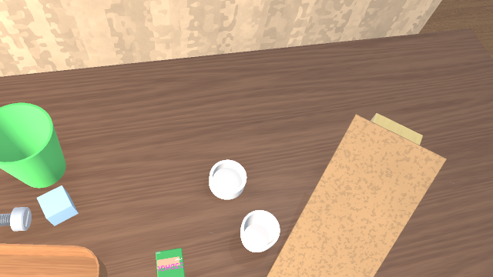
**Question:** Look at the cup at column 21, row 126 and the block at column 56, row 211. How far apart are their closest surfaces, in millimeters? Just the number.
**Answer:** 21

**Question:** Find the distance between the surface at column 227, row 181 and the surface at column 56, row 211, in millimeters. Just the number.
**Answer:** 231

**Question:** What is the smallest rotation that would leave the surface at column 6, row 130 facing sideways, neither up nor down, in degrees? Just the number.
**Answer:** 7

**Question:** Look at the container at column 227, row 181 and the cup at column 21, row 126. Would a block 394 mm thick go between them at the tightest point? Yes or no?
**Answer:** no

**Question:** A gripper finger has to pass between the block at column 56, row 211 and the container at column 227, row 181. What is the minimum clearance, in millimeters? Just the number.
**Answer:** 183

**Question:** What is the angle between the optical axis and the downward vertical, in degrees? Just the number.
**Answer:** 30

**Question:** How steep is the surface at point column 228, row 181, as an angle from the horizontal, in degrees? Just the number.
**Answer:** 0

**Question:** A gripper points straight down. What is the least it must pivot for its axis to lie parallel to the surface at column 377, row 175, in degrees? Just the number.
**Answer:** 49

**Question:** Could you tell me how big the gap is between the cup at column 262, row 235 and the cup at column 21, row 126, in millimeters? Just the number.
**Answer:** 257

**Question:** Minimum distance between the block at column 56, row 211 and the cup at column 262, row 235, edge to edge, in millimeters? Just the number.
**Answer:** 221

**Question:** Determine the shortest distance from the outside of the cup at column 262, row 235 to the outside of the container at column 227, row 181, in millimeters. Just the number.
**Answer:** 40

